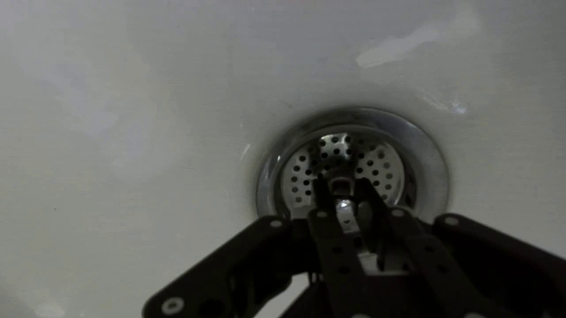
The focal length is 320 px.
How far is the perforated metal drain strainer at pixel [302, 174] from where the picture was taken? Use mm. About 188 millimetres.
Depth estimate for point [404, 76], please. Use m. About 0.16 metres.
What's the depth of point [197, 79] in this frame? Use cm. About 17 centimetres.
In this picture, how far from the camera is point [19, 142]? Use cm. About 18 centimetres.
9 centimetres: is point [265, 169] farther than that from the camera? Yes.
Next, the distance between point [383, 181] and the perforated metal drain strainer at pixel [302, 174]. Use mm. About 47 millimetres.
